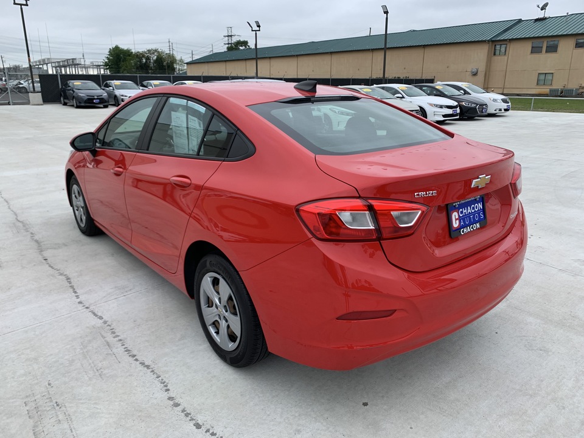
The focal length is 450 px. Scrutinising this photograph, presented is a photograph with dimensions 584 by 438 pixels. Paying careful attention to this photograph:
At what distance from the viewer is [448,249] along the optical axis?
217 cm

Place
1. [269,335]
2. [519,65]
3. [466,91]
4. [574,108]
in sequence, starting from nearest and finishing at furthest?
[269,335] < [466,91] < [574,108] < [519,65]

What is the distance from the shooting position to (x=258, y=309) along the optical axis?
2266 mm

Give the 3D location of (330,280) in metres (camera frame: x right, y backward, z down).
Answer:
(0.16, -1.93, 0.26)

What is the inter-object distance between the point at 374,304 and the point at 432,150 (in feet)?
3.31

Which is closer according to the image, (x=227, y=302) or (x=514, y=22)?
(x=227, y=302)

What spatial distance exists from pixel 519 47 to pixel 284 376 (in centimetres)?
5203

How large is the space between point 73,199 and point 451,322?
4266mm

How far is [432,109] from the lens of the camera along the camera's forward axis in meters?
16.7

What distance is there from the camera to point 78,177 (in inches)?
177

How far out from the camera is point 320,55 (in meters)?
62.9

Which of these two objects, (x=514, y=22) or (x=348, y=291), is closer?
(x=348, y=291)

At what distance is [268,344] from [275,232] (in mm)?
614

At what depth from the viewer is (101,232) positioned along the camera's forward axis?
16.0 feet

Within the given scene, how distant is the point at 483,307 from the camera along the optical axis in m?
2.32

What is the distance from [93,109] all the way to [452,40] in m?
40.9

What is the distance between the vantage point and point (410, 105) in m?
16.1

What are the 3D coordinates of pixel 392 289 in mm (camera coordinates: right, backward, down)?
(433, -1949, 307)

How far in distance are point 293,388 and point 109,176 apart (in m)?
2.35

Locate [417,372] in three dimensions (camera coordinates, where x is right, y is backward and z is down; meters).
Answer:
(0.72, -2.61, 0.89)

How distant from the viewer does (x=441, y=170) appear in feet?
6.88

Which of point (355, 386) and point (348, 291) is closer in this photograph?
point (348, 291)

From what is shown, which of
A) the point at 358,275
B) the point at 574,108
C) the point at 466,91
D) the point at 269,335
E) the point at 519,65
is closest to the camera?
the point at 358,275
